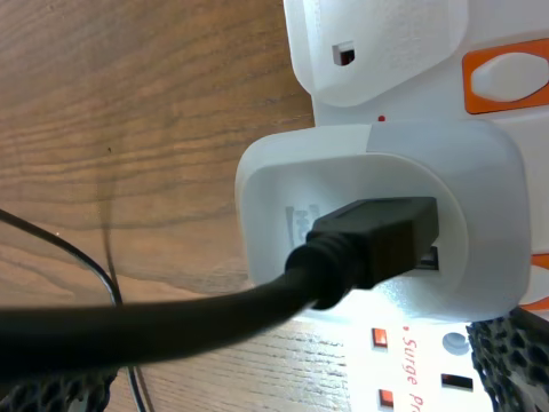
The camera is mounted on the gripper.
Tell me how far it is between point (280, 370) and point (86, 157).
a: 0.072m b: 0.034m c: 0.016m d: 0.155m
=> d
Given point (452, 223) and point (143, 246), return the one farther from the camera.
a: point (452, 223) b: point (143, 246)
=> b
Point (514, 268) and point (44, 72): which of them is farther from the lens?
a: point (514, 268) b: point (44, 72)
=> b
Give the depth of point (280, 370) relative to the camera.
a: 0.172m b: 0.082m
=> a
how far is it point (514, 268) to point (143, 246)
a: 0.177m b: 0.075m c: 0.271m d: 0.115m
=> a
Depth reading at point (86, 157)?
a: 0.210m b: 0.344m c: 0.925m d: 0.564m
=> a
